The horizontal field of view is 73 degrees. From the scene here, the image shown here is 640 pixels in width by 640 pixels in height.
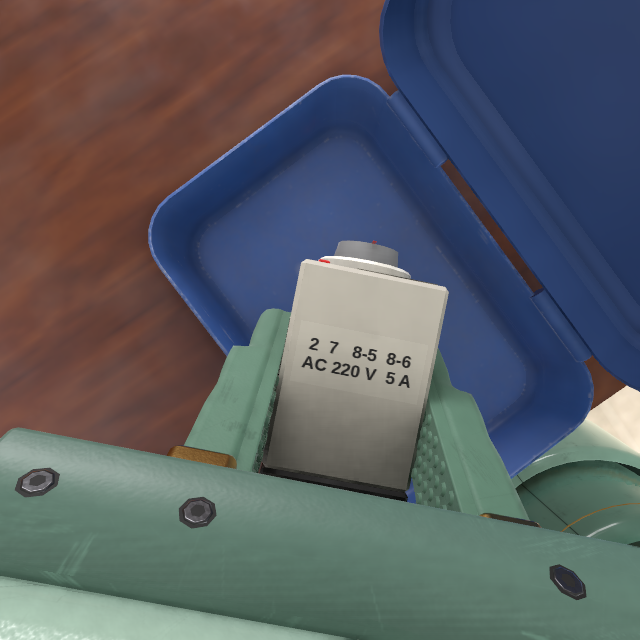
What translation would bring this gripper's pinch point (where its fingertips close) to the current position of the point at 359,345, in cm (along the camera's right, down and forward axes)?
(0.1, -0.4, -4.0)

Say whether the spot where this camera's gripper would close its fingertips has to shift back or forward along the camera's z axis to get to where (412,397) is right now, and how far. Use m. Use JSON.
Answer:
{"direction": "back", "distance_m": 0.039}

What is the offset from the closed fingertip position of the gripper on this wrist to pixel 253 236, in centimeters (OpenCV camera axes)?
(-4.7, -5.8, 9.2)

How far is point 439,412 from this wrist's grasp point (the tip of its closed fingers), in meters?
0.049

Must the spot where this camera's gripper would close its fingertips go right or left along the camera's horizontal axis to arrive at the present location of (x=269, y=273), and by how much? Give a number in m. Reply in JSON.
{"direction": "left", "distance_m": 0.038}

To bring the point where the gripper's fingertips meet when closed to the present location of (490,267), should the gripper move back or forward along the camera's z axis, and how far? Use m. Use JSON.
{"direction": "forward", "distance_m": 0.070}

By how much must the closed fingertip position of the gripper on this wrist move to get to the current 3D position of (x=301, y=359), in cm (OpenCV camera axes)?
(-1.4, 0.0, -4.0)

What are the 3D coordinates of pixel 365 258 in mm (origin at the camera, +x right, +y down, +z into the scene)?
(14, -19, 132)

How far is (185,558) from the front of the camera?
5.0 cm

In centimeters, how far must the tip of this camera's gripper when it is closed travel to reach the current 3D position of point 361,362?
4.0

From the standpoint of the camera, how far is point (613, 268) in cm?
20.1

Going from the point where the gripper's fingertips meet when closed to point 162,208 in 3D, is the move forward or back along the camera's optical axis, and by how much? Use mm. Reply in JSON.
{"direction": "forward", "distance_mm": 52}

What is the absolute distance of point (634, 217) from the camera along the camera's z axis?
0.586 ft

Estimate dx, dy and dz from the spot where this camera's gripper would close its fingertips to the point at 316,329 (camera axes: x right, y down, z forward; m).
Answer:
(-0.010, -0.008, -0.040)

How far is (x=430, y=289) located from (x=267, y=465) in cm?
6.3

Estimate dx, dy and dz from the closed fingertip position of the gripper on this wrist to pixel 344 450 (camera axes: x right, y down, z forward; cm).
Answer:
(-0.3, 2.4, -3.9)

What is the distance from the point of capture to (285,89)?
0.810 feet

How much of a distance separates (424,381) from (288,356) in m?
0.036

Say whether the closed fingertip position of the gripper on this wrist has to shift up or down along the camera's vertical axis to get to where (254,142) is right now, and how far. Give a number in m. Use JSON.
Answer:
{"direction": "up", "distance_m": 0.096}

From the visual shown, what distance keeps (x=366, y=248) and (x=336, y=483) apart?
0.069 metres
